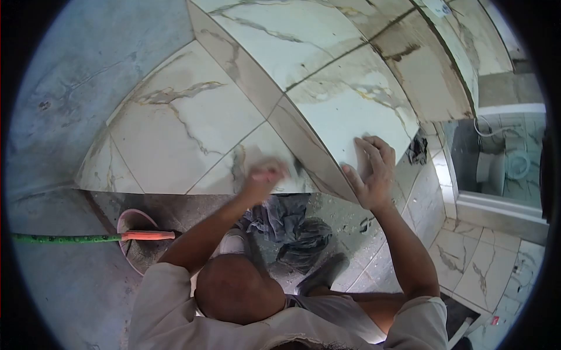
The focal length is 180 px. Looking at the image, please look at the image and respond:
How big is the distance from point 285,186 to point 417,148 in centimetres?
75.8

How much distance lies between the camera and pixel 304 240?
0.587 meters

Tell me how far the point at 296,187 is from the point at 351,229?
1.224 feet

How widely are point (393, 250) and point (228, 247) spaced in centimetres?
48.2

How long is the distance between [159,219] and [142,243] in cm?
13.2

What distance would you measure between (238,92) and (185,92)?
0.151 metres

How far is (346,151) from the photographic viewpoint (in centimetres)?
31.0

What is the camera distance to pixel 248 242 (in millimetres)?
580

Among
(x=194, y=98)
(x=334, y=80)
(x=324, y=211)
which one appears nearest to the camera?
(x=334, y=80)

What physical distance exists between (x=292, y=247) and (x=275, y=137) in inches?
14.58

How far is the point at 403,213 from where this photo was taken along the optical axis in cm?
77.0

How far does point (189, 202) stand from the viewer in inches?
21.70

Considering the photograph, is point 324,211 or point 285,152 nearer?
point 285,152

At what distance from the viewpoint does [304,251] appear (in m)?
0.614

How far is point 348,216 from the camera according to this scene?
26.95 inches

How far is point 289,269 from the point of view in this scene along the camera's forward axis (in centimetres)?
64.9

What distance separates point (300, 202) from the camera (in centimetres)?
61.0

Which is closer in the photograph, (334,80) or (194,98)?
(334,80)

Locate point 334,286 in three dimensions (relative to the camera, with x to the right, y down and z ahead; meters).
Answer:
(0.259, 0.519, 0.718)

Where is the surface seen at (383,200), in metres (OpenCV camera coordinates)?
(0.189, 0.041, 0.287)

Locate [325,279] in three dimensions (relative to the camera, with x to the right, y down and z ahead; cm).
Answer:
(18.0, 40.7, 62.2)

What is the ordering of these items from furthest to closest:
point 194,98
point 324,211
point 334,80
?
point 324,211
point 194,98
point 334,80

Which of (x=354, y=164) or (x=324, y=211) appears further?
(x=324, y=211)
